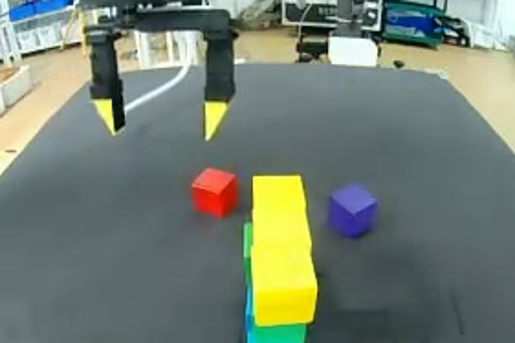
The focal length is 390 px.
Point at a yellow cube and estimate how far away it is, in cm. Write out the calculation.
Location: (281, 272)
Edge pixels: (284, 248), (284, 323)
Size in the image = 323 - 248 = 75 px
Actual size ≈ 3.8 cm
Distance from the camera = focal length × actual size / size in the image = 390 × 3.8 / 75 = 19.8 cm
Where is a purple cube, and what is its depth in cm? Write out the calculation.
Location: (350, 204)
Edge pixels: (334, 193), (369, 228)
Size in the image = √((369 - 334)² + (228 - 193)²) = 49 px
Actual size ≈ 4.3 cm
Distance from the camera = focal length × actual size / size in the image = 390 × 4.3 / 49 = 34.2 cm
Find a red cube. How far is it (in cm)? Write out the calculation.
Location: (217, 186)
Edge pixels: (215, 169), (215, 215)
Size in the image = 215 - 169 = 46 px
Actual size ≈ 4.2 cm
Distance from the camera = focal length × actual size / size in the image = 390 × 4.2 / 46 = 35.6 cm
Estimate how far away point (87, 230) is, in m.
0.34
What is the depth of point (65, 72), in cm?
306.2
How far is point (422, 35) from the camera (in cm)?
347.4
